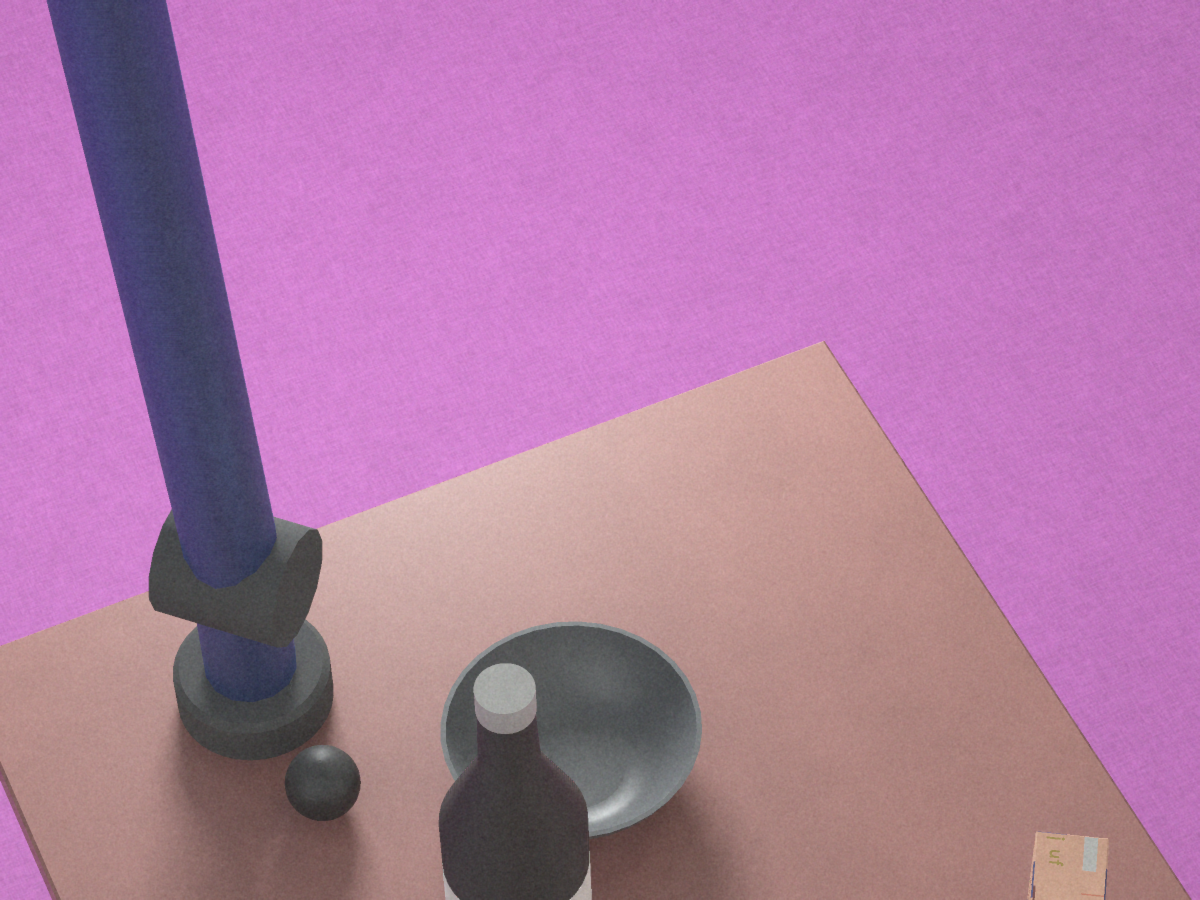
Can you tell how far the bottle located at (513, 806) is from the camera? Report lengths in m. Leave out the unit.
1.89
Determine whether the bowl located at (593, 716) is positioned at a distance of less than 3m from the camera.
yes
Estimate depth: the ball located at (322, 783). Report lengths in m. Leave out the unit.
2.12
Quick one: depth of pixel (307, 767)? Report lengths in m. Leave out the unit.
2.13
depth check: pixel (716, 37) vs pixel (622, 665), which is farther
pixel (716, 37)
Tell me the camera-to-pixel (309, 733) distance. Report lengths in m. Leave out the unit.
2.18
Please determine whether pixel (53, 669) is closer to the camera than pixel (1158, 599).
yes
